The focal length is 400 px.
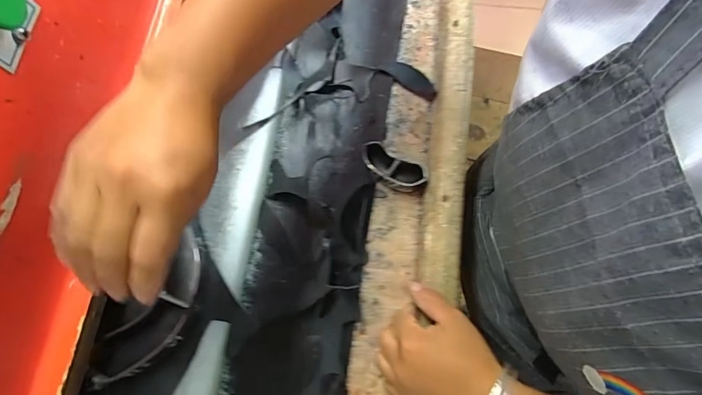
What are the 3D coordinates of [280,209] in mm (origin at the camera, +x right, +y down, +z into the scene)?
(-87, 15, 495)

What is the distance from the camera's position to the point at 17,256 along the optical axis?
0.319 metres

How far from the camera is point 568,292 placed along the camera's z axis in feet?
0.773

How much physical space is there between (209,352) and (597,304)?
35.8 cm

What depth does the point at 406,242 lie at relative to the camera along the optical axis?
0.458 m

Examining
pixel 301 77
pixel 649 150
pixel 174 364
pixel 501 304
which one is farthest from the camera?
pixel 301 77

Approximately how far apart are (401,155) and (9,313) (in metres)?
0.398

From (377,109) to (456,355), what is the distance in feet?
1.009

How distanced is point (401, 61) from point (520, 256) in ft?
1.121

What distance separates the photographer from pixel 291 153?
52.0 cm

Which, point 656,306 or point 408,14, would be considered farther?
point 408,14

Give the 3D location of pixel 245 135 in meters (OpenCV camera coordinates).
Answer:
(-0.127, -0.075, 0.487)

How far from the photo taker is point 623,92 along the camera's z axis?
0.648 feet

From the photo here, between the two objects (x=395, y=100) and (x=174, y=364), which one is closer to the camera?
(x=174, y=364)

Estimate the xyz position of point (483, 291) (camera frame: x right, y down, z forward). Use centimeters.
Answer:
(16.2, 11.5, 49.4)

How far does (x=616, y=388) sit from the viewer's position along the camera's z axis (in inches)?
8.65

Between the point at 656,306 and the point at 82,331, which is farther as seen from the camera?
the point at 82,331

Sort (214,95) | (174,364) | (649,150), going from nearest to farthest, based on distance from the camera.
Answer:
(649,150) < (214,95) < (174,364)

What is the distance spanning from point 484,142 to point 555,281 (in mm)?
1248

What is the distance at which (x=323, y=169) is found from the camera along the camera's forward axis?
1.660 feet

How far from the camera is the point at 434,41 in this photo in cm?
53.1

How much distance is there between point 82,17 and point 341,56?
301mm

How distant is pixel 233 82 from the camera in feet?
0.910
